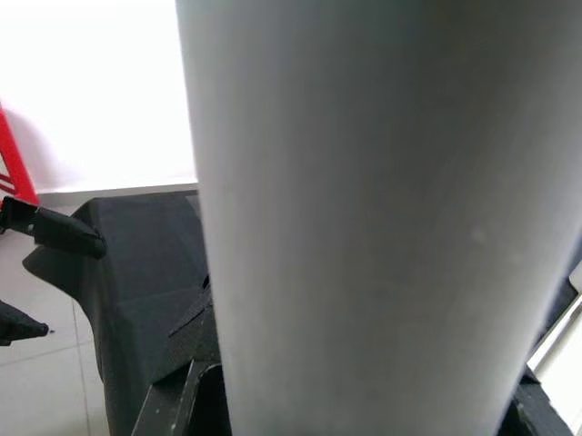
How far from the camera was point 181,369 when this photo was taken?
6.4 cm

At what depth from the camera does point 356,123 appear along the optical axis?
0.132 feet

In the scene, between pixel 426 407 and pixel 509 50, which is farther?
pixel 426 407

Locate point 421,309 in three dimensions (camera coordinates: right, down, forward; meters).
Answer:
(0.017, 0.012, 0.048)

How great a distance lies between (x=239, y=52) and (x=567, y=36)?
34 mm

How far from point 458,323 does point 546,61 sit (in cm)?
3.3

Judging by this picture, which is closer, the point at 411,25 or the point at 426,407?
the point at 411,25

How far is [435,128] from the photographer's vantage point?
1.53 inches

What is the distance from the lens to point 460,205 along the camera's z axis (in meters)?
0.04

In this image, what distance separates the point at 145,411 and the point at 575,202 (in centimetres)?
7.0

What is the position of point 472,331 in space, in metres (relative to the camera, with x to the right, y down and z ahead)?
(0.025, 0.016, 0.051)

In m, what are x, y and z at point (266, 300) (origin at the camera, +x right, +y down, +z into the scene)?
(-0.004, 0.013, 0.054)

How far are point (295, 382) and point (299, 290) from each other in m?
0.02

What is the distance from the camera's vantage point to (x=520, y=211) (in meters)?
0.04

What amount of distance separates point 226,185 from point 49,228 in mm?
297

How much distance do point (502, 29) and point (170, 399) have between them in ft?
0.22

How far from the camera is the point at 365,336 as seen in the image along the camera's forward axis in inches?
1.99

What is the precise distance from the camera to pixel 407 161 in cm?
4.0

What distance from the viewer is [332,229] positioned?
0.04 meters

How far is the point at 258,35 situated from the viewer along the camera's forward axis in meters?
0.04
